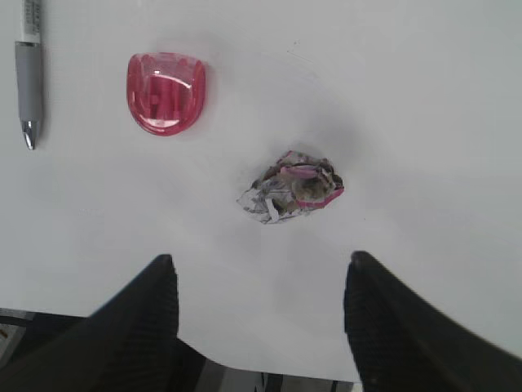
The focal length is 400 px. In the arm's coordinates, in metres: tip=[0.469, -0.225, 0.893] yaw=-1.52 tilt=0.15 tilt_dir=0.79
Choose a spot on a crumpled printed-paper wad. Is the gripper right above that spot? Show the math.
Crumpled printed-paper wad: at (291, 186)
Where the gripper would land: (272, 176)
Offset right in the picture ~ 0.010 m
Offset up in the picture ~ -0.003 m
Picture right, in the arm's axes = (cos(yaw), sin(yaw)) = (cos(-1.52), sin(-1.52)) = (0.051, -0.999)
Picture up, in the arm's axes = (-sin(yaw), cos(yaw)) = (0.999, 0.051)
Move = offset right * picture right + offset up * picture up = 0.010 * (0.051, -0.999) + (-0.003) * (0.999, 0.051) = (-0.002, -0.010) m
Goal = tip + move = (0.469, -0.225) + (-0.002, -0.010) = (0.467, -0.235) m
Length of the move = sqrt((-0.002)**2 + (-0.010)**2) = 0.010 m
Lined up (within 0.02 m)? 0.010 < 0.02, so yes
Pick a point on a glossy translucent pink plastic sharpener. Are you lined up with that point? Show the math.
Glossy translucent pink plastic sharpener: at (165, 91)
Where the gripper would land: (272, 176)
Offset right in the picture ~ -0.054 m
Offset up in the picture ~ 0.042 m
Picture right, in the arm's axes = (cos(yaw), sin(yaw)) = (cos(-1.52), sin(-1.52)) = (0.051, -0.999)
Picture up, in the arm's axes = (-sin(yaw), cos(yaw)) = (0.999, 0.051)
Move = offset right * picture right + offset up * picture up = -0.054 * (0.051, -0.999) + 0.042 * (0.999, 0.051) = (0.039, 0.056) m
Goal = tip + move = (0.469, -0.225) + (0.039, 0.056) = (0.508, -0.169) m
Length of the move = sqrt(0.039**2 + 0.056**2) = 0.068 m
Lined up (within 0.02 m)? 0.068 >= 0.02, so no
